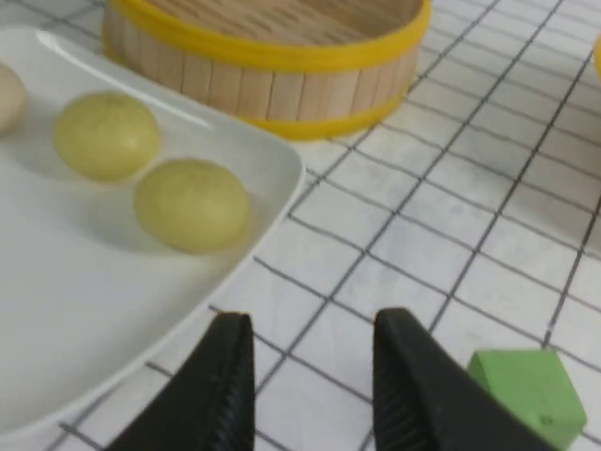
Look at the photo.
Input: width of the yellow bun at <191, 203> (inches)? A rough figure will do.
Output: I'd put it at 2 inches.
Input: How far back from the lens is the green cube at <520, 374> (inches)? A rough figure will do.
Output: Maybe 11 inches.
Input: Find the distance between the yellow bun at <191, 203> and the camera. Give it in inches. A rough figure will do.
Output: Around 13 inches.
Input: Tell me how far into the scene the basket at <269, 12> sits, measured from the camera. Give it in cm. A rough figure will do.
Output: That's 51 centimetres.
